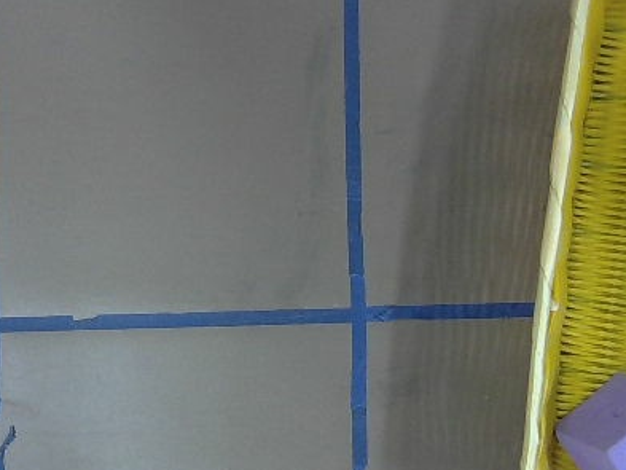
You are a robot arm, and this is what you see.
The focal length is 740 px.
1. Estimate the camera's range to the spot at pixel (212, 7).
487 mm
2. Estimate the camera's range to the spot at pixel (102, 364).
481 mm
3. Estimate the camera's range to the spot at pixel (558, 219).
424 mm
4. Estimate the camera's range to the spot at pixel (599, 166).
492 mm
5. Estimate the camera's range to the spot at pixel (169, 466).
482 mm
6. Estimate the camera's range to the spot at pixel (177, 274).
484 mm
